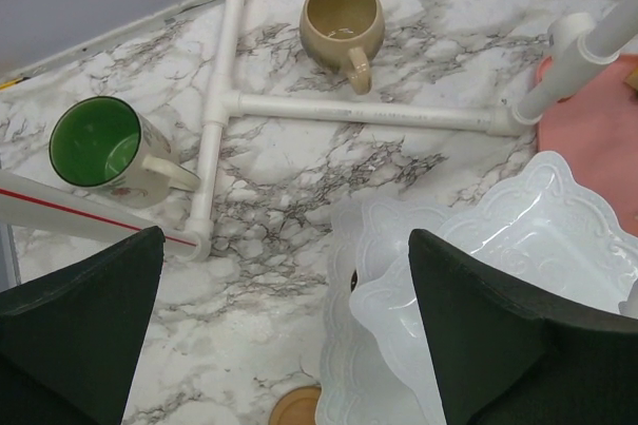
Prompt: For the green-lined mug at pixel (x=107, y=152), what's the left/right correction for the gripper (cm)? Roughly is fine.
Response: It's 23 centimeters to the left.

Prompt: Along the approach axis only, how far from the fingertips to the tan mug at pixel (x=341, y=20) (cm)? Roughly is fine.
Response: The tan mug at pixel (x=341, y=20) is 40 centimeters ahead.

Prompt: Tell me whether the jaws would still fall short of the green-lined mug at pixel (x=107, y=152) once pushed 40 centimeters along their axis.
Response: No

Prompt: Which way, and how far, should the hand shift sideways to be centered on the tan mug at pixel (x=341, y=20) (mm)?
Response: Best guess: 53 millimeters to the right.

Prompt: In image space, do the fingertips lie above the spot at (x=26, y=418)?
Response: Yes.

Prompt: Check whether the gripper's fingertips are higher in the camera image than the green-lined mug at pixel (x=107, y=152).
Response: No.

